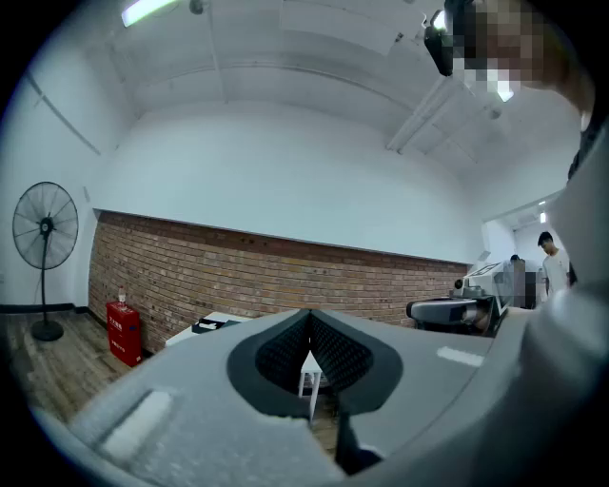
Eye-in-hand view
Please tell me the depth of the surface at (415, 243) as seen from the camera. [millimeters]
1284 millimeters

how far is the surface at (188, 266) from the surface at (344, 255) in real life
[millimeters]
1392 millimeters

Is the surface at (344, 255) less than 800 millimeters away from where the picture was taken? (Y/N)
N

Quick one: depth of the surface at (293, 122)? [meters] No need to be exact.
1.33 meters

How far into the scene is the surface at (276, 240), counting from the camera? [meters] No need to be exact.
1.20 meters

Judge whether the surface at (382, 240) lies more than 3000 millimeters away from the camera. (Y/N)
N

